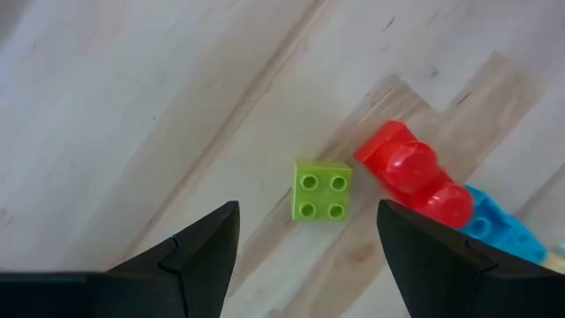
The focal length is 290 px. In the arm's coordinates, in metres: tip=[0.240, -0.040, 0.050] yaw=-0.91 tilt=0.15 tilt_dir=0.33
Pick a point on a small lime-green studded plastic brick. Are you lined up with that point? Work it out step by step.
Small lime-green studded plastic brick: at (322, 179)
Going straight down, the gripper lands at: (299, 177)
Error right in the image ≈ 0.014 m
Error up in the image ≈ -0.002 m
Image right, in the arm's axes = (cos(yaw), sin(yaw)) = (cos(-0.91), sin(-0.91)) = (0.614, -0.790)
Image up, in the arm's axes = (-sin(yaw), cos(yaw)) = (0.790, 0.614)
Move = error right * image right + error up * image up = 0.014 * (0.614, -0.790) + (-0.002) * (0.790, 0.614) = (0.007, -0.012) m
Goal = tip + move = (0.240, -0.040) + (0.007, -0.012) = (0.247, -0.052) m
Distance to move = sqrt(0.007^2 + (-0.012)^2) = 0.014 m
Lined up (within 0.02 m)? 0.014 < 0.02, so yes
